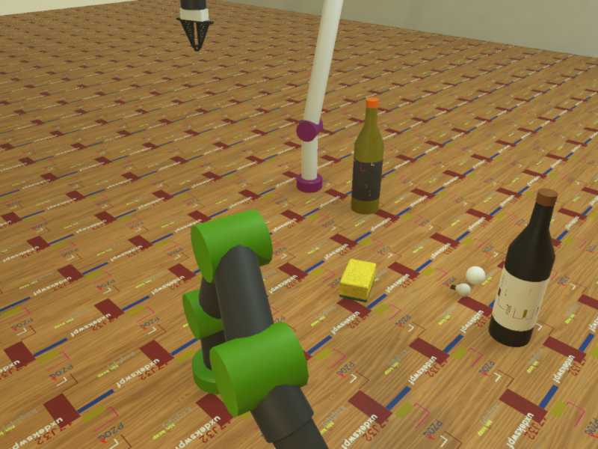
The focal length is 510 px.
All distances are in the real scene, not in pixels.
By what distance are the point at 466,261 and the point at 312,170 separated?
503 mm

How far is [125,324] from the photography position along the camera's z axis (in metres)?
1.001

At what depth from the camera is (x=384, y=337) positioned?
3.172 ft

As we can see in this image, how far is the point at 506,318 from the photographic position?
3.030ft

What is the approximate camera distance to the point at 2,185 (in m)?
1.526

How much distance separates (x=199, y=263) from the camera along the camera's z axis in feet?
2.173

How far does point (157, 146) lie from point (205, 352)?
1114 millimetres

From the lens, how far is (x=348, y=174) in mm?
1582

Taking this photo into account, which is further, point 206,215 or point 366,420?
point 206,215

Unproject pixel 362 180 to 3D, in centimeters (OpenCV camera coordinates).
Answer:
(16.3, -11.3, 132.2)

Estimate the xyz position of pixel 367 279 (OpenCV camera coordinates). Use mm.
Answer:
(141, 114, 1058)

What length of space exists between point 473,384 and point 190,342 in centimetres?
51.1

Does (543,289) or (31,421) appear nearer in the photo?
(31,421)

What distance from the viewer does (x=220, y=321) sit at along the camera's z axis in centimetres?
78.6

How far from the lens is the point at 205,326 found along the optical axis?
30.54 inches

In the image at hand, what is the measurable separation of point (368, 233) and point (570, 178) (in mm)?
723

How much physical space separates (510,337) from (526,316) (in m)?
0.053

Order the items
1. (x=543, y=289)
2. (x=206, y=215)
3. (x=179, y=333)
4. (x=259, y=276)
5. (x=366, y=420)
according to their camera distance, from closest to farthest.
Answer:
(x=259, y=276), (x=366, y=420), (x=543, y=289), (x=179, y=333), (x=206, y=215)

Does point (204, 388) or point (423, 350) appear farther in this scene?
point (423, 350)

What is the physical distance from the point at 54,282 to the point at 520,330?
956 millimetres

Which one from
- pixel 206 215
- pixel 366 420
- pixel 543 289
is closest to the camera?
pixel 366 420

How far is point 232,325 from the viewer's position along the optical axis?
1.831 ft

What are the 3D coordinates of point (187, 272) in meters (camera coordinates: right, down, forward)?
(-0.249, 0.108, 1.146)
